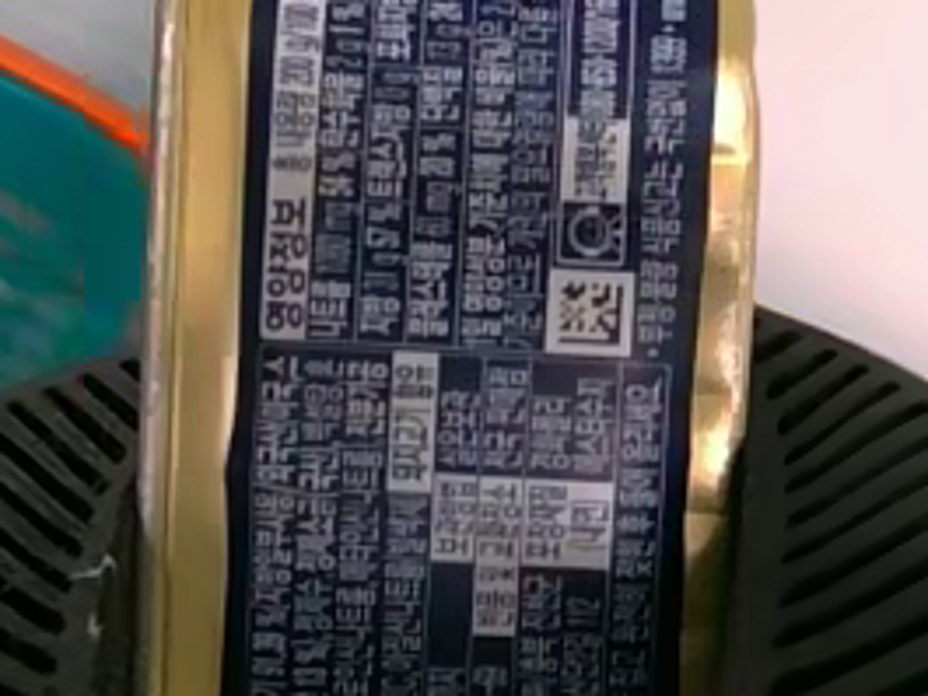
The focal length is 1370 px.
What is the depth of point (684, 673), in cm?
10.6
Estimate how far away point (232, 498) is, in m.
0.104
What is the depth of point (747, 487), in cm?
10.5
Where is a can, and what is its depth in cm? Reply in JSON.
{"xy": [456, 145], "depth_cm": 10.4}
